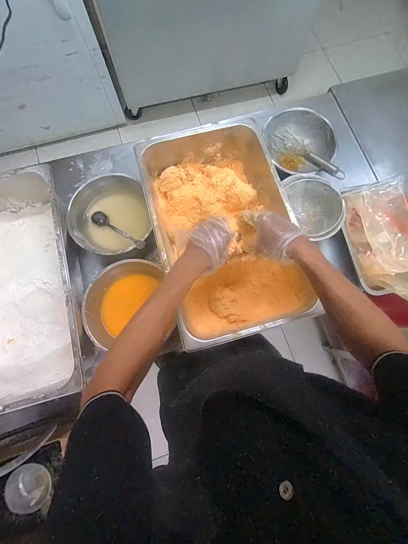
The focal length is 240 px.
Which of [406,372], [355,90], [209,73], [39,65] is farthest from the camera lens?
[209,73]

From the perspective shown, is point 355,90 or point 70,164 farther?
point 355,90

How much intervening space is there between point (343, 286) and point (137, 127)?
2100mm

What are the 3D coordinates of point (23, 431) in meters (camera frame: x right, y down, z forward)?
(-0.628, 0.556, 0.823)

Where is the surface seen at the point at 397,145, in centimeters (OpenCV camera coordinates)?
(70.6, -45.9, 86.1)

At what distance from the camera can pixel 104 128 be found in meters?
1.829

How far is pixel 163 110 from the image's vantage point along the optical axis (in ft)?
6.165

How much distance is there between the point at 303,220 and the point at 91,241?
2.058ft

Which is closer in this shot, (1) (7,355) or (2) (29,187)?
(1) (7,355)

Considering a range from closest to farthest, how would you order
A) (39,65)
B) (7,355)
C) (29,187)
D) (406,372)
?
(406,372) < (7,355) < (29,187) < (39,65)

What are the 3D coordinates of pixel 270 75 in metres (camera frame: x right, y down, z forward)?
(0.538, -1.597, 1.916)

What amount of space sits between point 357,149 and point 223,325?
737 mm

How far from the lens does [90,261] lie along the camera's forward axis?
69.5 centimetres

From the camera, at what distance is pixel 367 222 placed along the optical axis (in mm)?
634

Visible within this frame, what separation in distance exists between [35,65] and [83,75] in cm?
24.8

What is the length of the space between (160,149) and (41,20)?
1.289m

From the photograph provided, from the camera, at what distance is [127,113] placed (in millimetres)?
1820

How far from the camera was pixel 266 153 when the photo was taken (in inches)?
23.91

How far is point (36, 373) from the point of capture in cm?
59.0

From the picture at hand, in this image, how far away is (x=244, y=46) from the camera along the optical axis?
6.003 ft

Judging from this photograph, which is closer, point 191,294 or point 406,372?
point 406,372

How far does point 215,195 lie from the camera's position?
661 millimetres

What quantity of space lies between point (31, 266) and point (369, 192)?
968 mm
